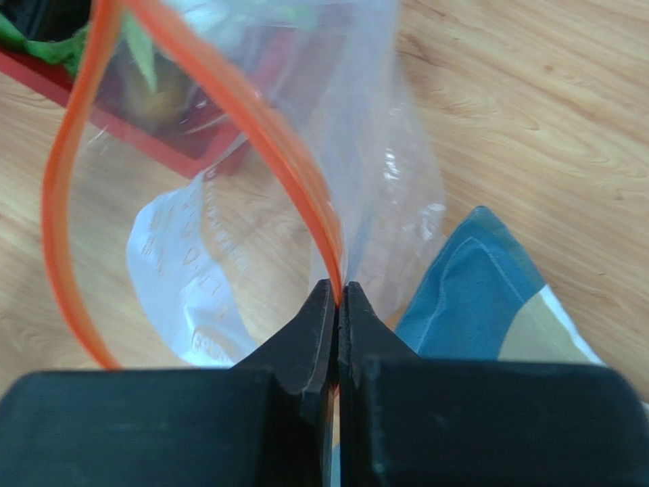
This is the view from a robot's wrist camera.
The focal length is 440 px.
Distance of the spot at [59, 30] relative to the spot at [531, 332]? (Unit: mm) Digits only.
376
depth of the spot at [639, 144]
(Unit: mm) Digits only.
351
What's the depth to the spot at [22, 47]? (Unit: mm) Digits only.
368
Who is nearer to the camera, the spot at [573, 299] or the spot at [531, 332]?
spot at [531, 332]
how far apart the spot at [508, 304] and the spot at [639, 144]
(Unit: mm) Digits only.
200
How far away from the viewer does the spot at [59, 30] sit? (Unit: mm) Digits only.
298
